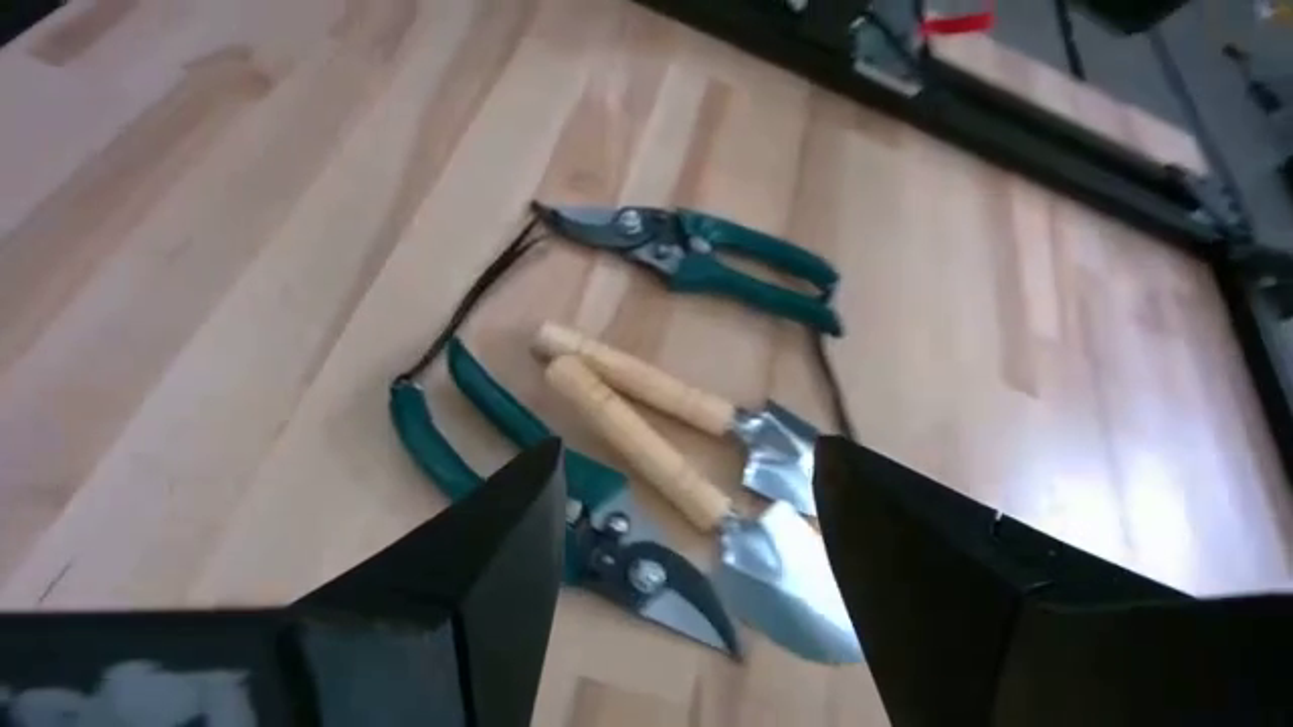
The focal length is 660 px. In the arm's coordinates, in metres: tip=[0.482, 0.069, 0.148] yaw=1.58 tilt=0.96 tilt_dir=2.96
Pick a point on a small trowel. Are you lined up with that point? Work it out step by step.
Small trowel: pixel (778, 437)
Where the gripper would land if lowered straight down: (560, 639)
Gap right in the picture ~ 0.091 m
Gap up in the picture ~ 0.087 m
Picture right, in the arm's axes = (cos(yaw), sin(yaw)) = (cos(1.58), sin(1.58)) = (-0.009, 1.000)
Picture up, in the arm's axes = (-sin(yaw), cos(yaw)) = (-1.000, -0.009)
Move = gap right * picture right + gap up * picture up = 0.091 * (-0.009, 1.000) + 0.087 * (-1.000, -0.009) = (-0.088, 0.090) m
Target = tip + move = (0.482, 0.069) + (-0.088, 0.090) = (0.394, 0.159) m
Length of the move = sqrt((-0.088)**2 + 0.090**2) = 0.126 m
Lined up (within 0.02 m)? 0.126 >= 0.02, so no
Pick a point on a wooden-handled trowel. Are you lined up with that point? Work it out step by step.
Wooden-handled trowel: pixel (774, 578)
Where the gripper would land if lowered straight down: (560, 639)
Gap right in the picture ~ 0.083 m
Gap up in the picture ~ 0.026 m
Picture right, in the arm's axes = (cos(yaw), sin(yaw)) = (cos(1.58), sin(1.58)) = (-0.009, 1.000)
Picture up, in the arm's axes = (-sin(yaw), cos(yaw)) = (-1.000, -0.009)
Move = gap right * picture right + gap up * picture up = 0.083 * (-0.009, 1.000) + 0.026 * (-1.000, -0.009) = (-0.027, 0.083) m
Target = tip + move = (0.482, 0.069) + (-0.027, 0.083) = (0.455, 0.152) m
Length of the move = sqrt((-0.027)**2 + 0.083**2) = 0.087 m
Lined up (within 0.02 m)? 0.087 >= 0.02, so no
